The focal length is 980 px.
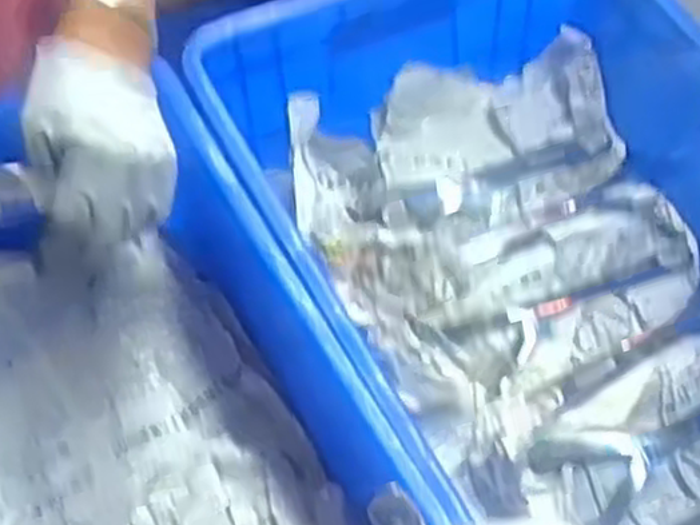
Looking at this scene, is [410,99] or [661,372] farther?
[410,99]

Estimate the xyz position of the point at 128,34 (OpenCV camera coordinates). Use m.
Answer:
(-0.133, -0.135, 0.630)

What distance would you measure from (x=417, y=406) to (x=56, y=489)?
0.902 ft

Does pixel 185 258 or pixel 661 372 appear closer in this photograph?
pixel 661 372

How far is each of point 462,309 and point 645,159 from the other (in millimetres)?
226

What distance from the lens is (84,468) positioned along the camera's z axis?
0.726m

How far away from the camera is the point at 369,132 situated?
83.9 cm

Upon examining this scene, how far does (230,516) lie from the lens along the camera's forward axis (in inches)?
26.64

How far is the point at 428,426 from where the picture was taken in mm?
708

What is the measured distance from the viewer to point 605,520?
2.146 feet

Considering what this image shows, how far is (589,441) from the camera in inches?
26.87

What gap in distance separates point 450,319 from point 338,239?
4.15 inches

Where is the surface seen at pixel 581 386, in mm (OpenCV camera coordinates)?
(168, 90, 694)

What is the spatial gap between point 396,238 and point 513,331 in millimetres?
113

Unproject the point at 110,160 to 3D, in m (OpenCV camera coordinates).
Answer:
(-0.136, -0.055, 0.583)

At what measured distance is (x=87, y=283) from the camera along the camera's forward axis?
30.39 inches

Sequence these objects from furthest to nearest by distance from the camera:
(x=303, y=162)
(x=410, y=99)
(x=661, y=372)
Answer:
1. (x=410, y=99)
2. (x=303, y=162)
3. (x=661, y=372)

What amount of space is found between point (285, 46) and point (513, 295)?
256 mm

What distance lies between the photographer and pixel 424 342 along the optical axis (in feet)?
2.299

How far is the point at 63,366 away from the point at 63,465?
7.9 cm

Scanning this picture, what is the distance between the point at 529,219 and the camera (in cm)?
79.6

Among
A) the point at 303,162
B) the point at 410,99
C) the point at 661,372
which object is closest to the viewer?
the point at 661,372
